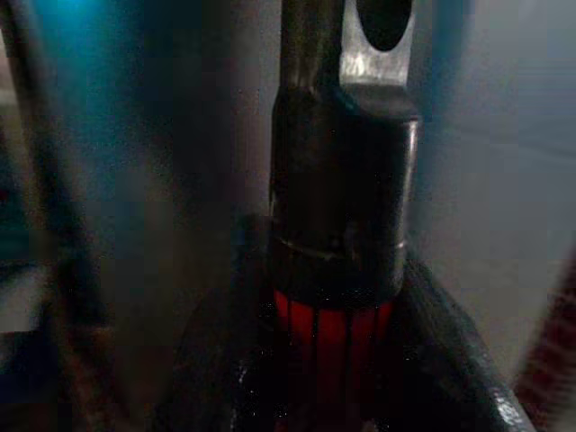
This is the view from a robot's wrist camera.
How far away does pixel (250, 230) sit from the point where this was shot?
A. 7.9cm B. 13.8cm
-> A
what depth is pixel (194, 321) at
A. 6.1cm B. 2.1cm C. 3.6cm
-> A
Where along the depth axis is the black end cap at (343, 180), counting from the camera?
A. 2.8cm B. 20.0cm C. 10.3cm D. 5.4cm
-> D
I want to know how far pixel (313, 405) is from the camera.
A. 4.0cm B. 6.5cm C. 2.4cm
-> B
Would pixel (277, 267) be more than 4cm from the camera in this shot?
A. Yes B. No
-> A
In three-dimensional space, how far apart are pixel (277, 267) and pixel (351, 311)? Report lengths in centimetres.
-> 1.4cm.
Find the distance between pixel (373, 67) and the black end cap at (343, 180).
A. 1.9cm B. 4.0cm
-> A
